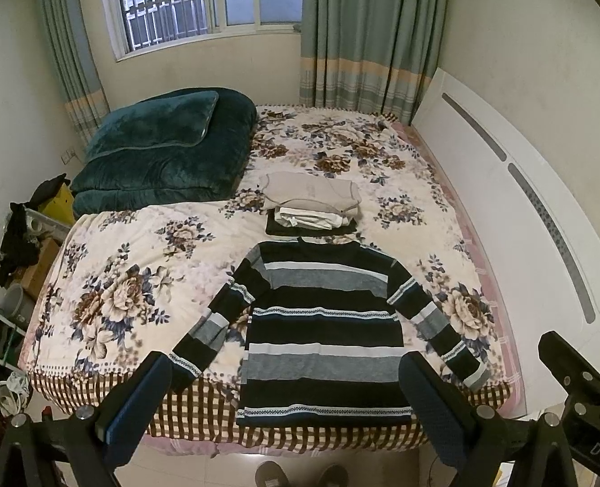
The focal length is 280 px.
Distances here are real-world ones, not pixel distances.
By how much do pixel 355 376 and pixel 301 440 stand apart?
0.691 feet

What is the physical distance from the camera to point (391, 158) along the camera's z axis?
4.055ft

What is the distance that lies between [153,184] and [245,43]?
1110 millimetres

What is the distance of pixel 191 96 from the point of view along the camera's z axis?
3.608 ft

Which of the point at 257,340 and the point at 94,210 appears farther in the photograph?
the point at 94,210

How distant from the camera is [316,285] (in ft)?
2.636

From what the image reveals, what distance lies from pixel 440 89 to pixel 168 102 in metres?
1.467

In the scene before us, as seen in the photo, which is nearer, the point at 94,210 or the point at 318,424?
the point at 318,424

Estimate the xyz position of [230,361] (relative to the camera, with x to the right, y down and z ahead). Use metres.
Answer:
(-0.177, 0.301, 0.644)

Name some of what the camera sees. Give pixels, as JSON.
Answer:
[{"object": "white headboard", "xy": [520, 218]}]

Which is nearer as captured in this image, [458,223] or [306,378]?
[306,378]

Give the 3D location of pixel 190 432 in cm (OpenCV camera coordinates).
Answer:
(-26.7, 46.3, 52.3)

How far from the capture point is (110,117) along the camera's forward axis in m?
1.057

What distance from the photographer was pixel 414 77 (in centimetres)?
141.0

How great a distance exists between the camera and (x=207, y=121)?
1.054 metres

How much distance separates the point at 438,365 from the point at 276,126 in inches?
50.44

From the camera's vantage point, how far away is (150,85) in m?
1.497

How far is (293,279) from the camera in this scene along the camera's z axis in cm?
81.2
